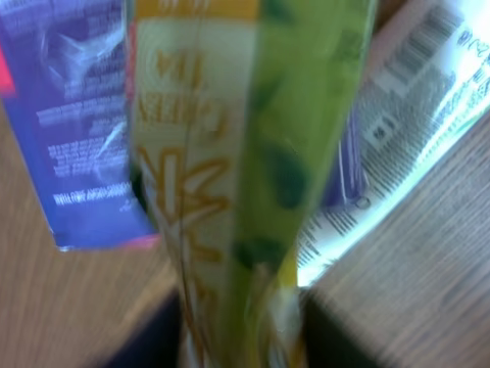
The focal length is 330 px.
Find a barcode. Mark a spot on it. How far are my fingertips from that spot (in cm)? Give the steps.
Where the fingertips would meet: pixel (240, 304), depth ≈ 9.5 cm
Barcode: pixel (431, 34), depth ≈ 11.6 cm
Ahead = object depth - fingertip depth = 11.6 - 9.5 = 2.1 cm
Right of the fingertips ≈ 6.7 cm
Down from the fingertips ≈ -8.7 cm
Straight-line distance = √(ahead² + right² + down²) = √(2.1² + 6.7² + (-8.7)²) = 11.2 cm
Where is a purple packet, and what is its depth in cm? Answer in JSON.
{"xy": [347, 183], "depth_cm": 13.7}
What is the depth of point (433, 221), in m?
0.188
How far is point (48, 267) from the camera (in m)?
0.223
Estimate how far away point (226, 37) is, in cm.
8.0
